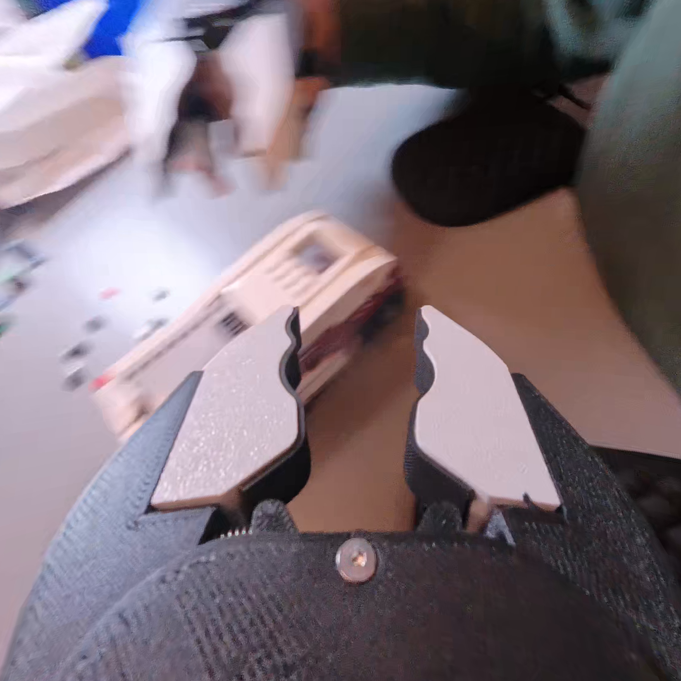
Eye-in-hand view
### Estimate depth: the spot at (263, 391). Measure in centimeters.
8.7 centimeters

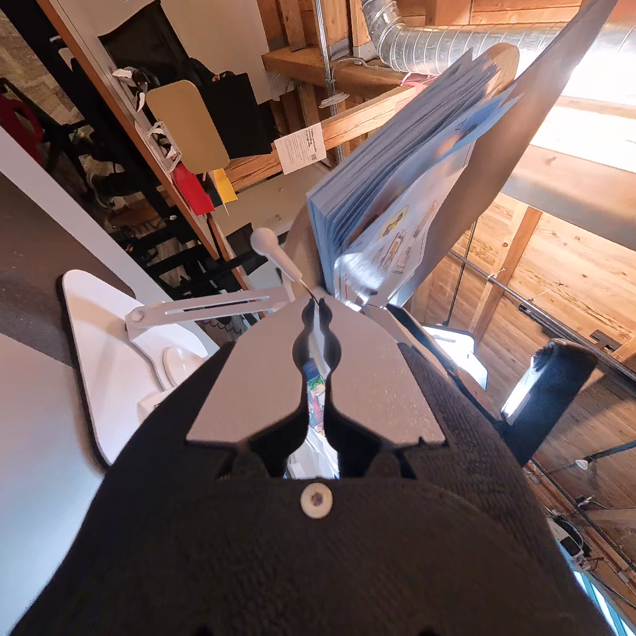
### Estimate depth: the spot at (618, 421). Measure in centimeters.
280.1 centimeters

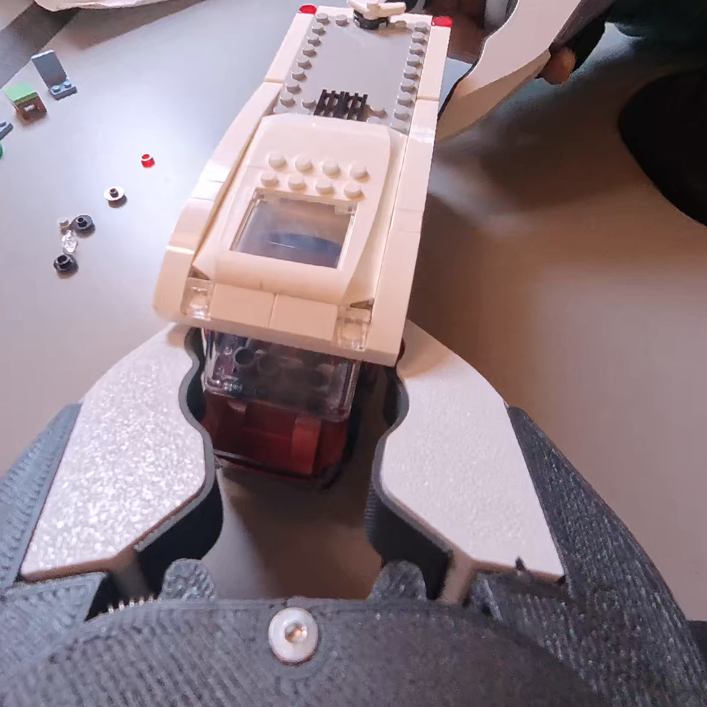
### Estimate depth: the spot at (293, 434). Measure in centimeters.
13.2 centimeters

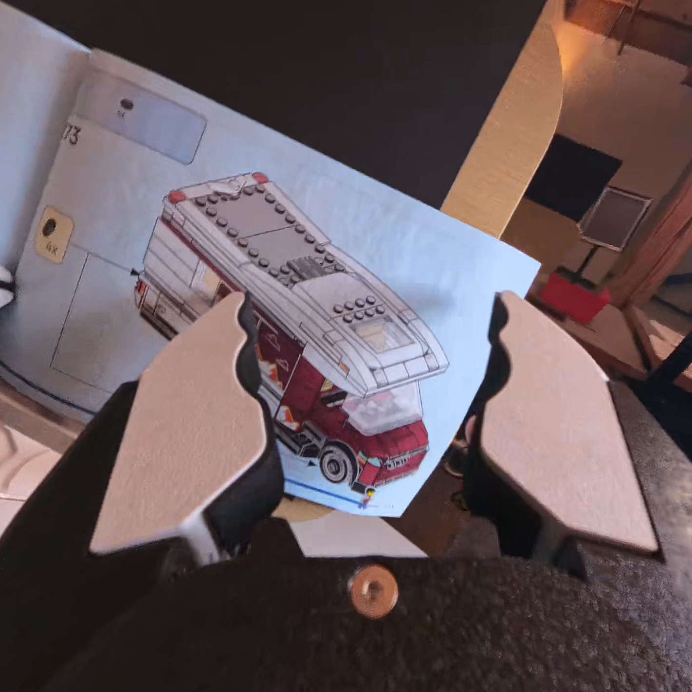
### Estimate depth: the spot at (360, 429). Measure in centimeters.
15.3 centimeters

